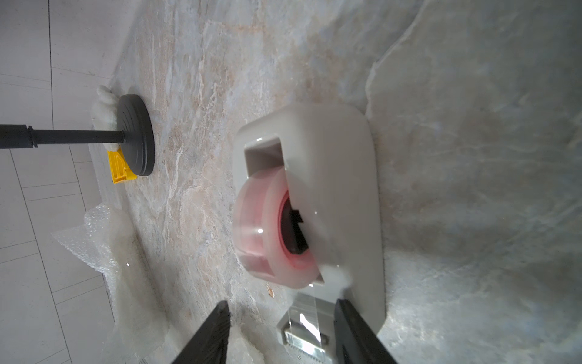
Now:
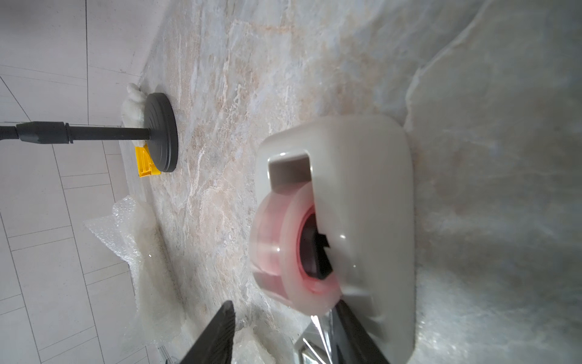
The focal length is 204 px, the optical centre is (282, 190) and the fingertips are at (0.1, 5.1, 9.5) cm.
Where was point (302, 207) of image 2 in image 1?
[280, 191]
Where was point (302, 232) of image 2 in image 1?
[282, 214]
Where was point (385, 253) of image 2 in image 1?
[354, 227]
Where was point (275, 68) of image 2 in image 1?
[249, 65]
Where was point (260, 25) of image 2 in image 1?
[233, 24]
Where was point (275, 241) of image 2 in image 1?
[258, 224]
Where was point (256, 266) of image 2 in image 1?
[241, 251]
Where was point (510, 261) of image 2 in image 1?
[456, 224]
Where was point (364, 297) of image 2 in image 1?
[338, 269]
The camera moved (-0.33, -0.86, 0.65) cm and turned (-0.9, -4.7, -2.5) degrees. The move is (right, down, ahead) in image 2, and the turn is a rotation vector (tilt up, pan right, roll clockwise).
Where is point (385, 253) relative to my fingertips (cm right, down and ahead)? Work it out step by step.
Same point in image 1: (354, 227)
Lens distortion: small
With the camera's turn undone = (354, 227) rotated by (0.9, 4.7, 2.5) degrees = (371, 228)
Shift in y = 228 − 253 = -25 px
Pixels from centre = 228 − 190 = 38 px
Depth = (focal length × move down − pixels from centre × move ahead) / shift = (204 × (-0.86) − 38 × 0.65) / (-25) = (-175.44 − 24.7) / (-25) = -200.14 / (-25) = 8.0 cm
Right of the camera ≈ 4.0 cm
Down from the camera ≈ 2.3 cm
Offset = (right, down, depth) − fingertips = (4.0, 2.3, 8.0) − (0.1, 5.1, 9.5) = (3.9, -2.8, -1.5) cm
If I closed now, would that point be between the fingertips? no
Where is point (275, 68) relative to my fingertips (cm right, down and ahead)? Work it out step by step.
Same point in image 1: (249, 65)
Lens distortion: small
With the camera's turn undone = (249, 65) rotated by (0.9, 4.7, 2.5) degrees = (271, 61)
Shift in y = 61 − 68 = -7 px, too small to triangulate
Estimated depth ≈ 14.7 cm
Right of the camera ≈ -0.5 cm
Down from the camera ≈ -8.2 cm
Offset = (right, down, depth) − fingertips = (-0.5, -8.2, 14.7) − (0.1, 5.1, 9.5) = (-0.6, -13.3, 5.2) cm
If I closed now, would that point be between the fingertips? no
